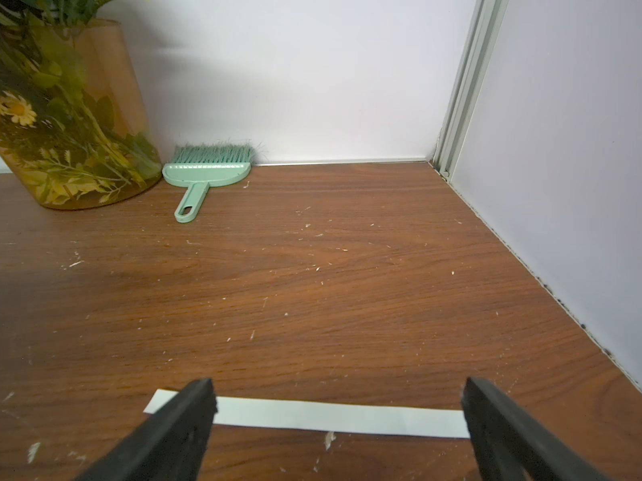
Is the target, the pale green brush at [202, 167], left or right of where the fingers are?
left

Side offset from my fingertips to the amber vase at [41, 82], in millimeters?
277 to the left

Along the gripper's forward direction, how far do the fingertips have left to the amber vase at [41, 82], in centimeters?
22.8

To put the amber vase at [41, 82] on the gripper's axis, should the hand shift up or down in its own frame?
up

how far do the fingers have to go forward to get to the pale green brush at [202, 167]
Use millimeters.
350

